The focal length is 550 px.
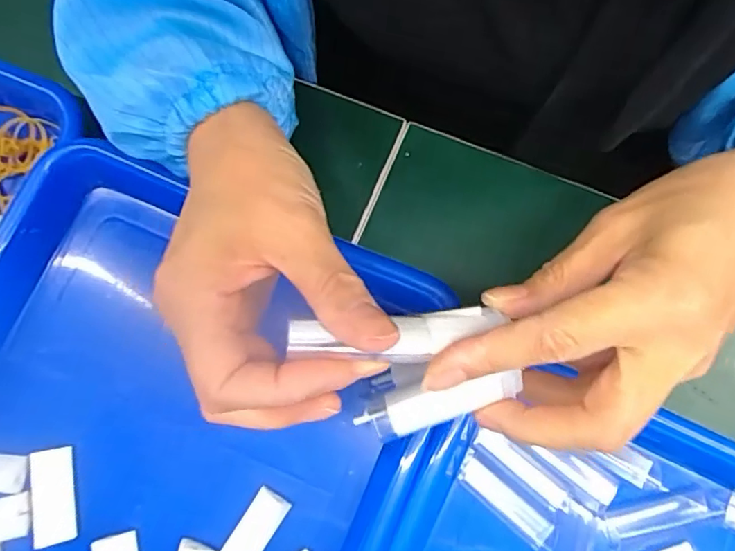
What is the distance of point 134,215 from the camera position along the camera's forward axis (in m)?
0.320

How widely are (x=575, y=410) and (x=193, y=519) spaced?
203 millimetres

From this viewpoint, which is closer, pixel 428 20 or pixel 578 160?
pixel 428 20

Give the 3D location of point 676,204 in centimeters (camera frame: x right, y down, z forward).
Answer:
(11.3, -2.6, 19.3)

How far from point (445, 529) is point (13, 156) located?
1.053ft

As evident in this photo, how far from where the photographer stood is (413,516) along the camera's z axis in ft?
0.868

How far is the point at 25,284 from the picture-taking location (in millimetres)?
313

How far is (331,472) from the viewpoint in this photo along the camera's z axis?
294 millimetres

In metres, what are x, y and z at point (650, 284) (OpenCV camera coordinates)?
(0.093, 0.003, 0.175)

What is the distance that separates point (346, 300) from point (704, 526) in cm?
22.4

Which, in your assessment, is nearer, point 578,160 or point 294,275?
point 294,275

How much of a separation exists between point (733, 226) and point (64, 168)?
0.319 metres

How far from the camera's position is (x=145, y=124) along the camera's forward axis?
0.783 feet

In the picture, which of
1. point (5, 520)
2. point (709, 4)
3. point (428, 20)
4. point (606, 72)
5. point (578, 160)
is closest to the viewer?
point (709, 4)

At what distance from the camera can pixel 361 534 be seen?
0.267 meters

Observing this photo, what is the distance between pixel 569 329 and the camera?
182 millimetres

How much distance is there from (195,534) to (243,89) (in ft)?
0.715

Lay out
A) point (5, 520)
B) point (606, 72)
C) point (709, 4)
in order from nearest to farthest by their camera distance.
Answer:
point (709, 4)
point (606, 72)
point (5, 520)

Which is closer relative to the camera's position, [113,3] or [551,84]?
[551,84]

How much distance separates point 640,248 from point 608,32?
0.254 ft

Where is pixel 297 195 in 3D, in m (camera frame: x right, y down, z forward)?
(-0.027, -0.032, 0.218)

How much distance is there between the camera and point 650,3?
0.165 m

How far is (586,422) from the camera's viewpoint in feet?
0.617
